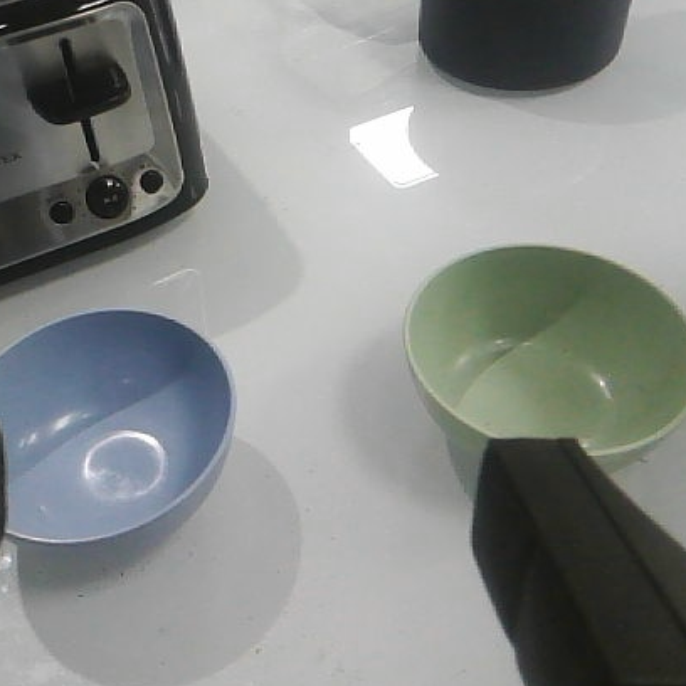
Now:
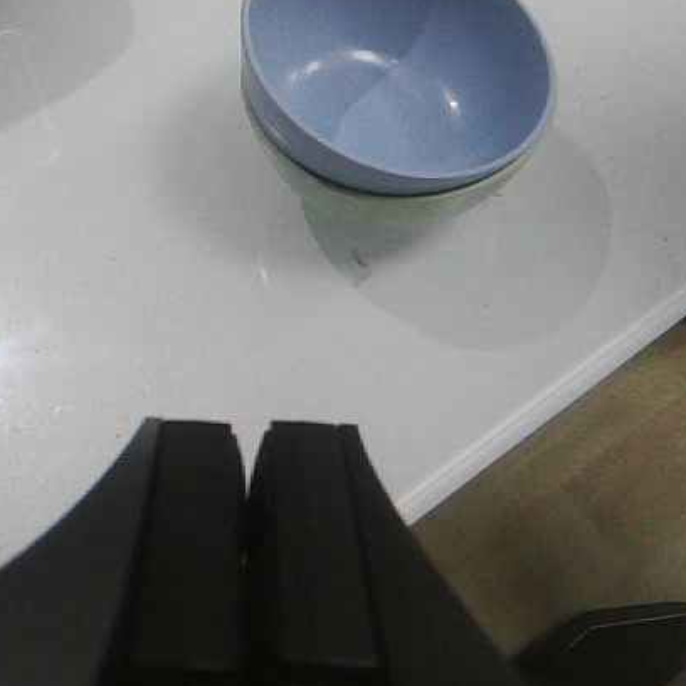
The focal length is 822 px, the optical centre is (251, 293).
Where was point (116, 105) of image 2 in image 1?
[282, 344]
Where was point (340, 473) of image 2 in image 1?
on the gripper
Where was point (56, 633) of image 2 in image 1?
on the gripper
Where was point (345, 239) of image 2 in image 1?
hidden
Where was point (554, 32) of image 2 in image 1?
out of view
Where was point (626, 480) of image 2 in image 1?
out of view
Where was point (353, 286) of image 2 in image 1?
hidden
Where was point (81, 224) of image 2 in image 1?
[240, 447]
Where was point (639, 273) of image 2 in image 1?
out of view
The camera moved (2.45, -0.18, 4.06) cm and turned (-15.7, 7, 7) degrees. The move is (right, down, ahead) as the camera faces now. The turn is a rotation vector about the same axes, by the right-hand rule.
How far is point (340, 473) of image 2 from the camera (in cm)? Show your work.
Match in image 1: it moves with the camera, so can't triangulate
Depth ≈ 10.1 cm
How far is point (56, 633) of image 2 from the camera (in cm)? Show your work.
Match in image 1: it moves with the camera, so can't triangulate
Depth ≈ 6.9 cm
